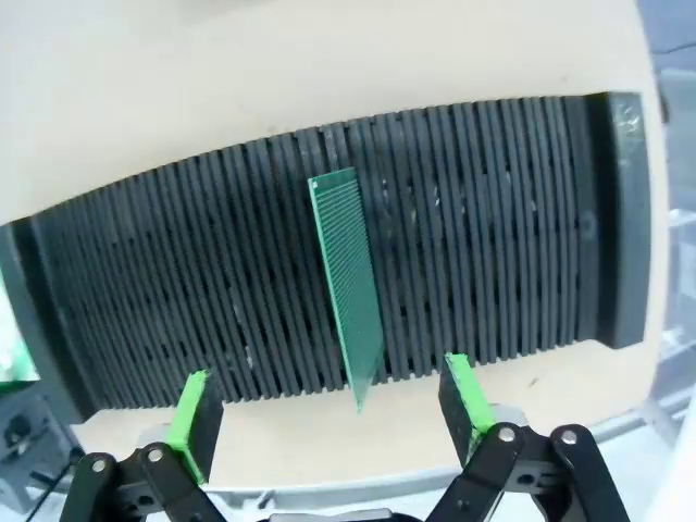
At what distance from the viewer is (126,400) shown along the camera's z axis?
0.281 metres

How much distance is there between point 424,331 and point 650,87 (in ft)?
0.872

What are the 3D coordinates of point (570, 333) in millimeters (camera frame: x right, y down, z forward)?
(163, 46, 257)

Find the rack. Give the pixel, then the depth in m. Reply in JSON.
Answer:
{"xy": [197, 284], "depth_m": 0.250}

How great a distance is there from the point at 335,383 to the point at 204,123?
7.97 inches

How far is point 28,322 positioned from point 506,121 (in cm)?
37.6

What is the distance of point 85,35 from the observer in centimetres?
22.0

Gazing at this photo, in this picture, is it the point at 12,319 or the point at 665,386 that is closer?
the point at 12,319

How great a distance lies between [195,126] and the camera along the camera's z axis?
0.242 m

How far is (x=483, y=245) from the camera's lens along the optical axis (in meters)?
0.241

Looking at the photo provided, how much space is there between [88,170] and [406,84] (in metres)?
0.241

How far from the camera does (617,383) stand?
11.59 inches

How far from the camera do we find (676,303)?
1140 mm

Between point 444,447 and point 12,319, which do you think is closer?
point 444,447

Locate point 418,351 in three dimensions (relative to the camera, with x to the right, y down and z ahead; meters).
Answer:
(0.047, 0.056, 0.263)

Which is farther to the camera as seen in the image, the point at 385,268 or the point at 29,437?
the point at 29,437

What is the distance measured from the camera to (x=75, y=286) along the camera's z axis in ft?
0.836

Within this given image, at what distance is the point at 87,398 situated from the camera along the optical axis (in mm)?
271
